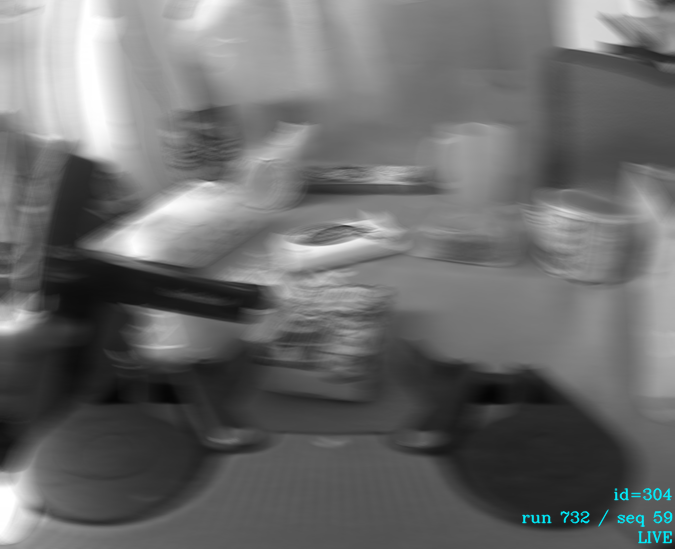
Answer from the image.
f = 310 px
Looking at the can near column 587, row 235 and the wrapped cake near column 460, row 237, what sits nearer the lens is the can.
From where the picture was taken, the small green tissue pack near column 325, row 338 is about 16 centimetres away.
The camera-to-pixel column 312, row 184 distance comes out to 52 centimetres.
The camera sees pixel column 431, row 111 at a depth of 43 centimetres.
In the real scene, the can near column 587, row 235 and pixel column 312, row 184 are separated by 43 centimetres, point to point.
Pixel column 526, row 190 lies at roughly 39 centimetres from the camera.
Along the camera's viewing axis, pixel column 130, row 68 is 58 centimetres out.
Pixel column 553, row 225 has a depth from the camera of 20 centimetres.
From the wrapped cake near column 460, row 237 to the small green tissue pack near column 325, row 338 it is 14 centimetres.
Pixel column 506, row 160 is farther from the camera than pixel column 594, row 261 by 23 centimetres.
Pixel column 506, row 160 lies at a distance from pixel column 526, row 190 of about 6 centimetres.
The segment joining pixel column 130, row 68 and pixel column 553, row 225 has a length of 95 centimetres.
